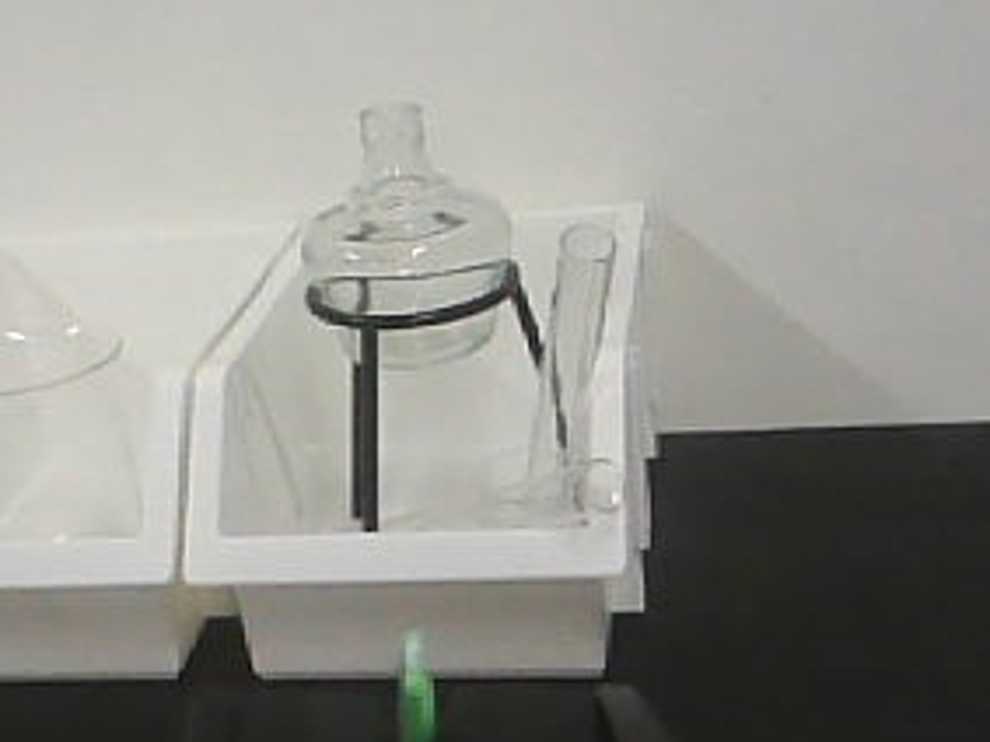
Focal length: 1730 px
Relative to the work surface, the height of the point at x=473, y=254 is 14.3 centimetres.
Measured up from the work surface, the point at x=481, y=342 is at 10.8 centimetres.
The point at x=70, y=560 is 6.1 centimetres above the work surface.
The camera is 33.6 centimetres above the work surface.
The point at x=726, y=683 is 0.0 centimetres above the work surface.
